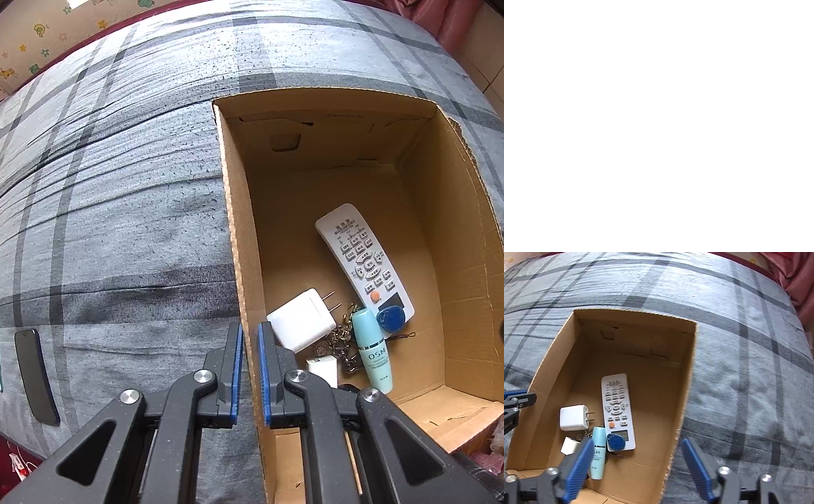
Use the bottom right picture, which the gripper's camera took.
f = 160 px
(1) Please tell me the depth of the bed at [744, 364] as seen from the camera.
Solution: I'd estimate 12.9 inches.
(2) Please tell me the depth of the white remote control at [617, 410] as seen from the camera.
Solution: I'd estimate 9.8 inches.
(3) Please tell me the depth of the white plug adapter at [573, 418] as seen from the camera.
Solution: I'd estimate 9.0 inches.
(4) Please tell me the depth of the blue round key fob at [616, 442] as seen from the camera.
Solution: I'd estimate 8.9 inches.
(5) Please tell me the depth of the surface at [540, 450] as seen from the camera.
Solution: I'd estimate 7.5 inches.
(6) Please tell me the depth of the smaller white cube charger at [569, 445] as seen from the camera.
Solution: I'd estimate 8.3 inches.
